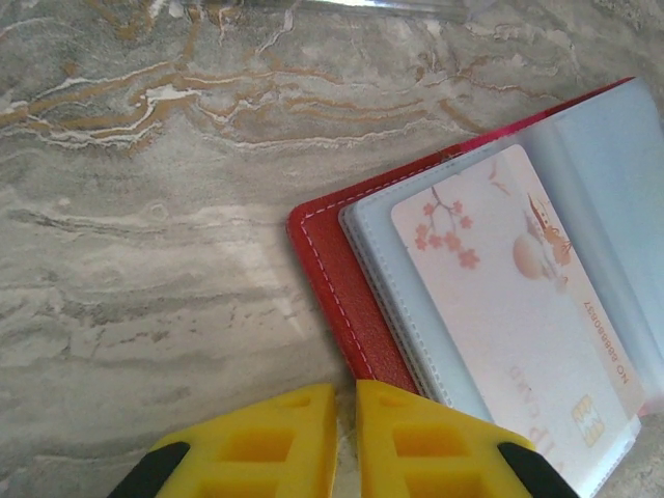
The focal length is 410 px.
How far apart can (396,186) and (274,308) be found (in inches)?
1.60

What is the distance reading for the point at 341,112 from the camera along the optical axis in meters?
0.109

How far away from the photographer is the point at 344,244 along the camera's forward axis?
95 millimetres

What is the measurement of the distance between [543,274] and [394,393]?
5.9cm

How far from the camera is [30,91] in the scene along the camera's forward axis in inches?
3.16

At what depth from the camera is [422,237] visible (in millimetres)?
98

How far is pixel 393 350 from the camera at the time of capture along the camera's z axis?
9.4cm

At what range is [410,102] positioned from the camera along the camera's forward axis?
0.119 metres

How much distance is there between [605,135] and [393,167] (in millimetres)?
81

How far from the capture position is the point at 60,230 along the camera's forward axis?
0.079 meters

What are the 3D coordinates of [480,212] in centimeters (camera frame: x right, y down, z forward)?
(3.8, -1.0, 10.6)

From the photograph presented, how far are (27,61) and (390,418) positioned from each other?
0.323 feet

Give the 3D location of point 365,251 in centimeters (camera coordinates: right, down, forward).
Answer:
(0.7, 0.0, 9.3)

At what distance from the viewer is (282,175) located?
0.325 ft

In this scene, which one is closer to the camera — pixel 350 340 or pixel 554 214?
pixel 350 340

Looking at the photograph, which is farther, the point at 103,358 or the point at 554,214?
the point at 554,214

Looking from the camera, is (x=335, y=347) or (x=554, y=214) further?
(x=554, y=214)

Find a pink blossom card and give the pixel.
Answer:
(508, 301)
